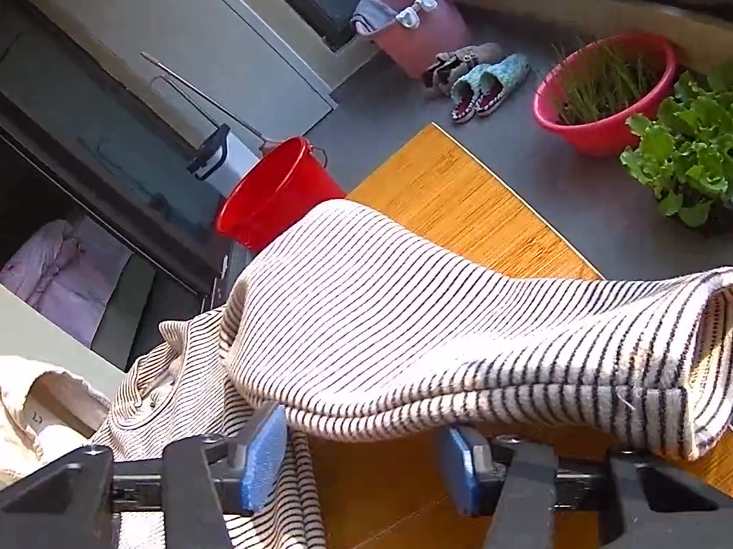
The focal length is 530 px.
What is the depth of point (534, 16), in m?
1.418
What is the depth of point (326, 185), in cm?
131.6
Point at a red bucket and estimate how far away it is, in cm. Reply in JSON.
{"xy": [279, 190], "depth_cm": 122.6}
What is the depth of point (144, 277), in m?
2.485
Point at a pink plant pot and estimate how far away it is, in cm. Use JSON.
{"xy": [606, 137], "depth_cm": 88.4}
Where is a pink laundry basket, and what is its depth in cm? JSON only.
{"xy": [443, 29], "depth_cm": 175.1}
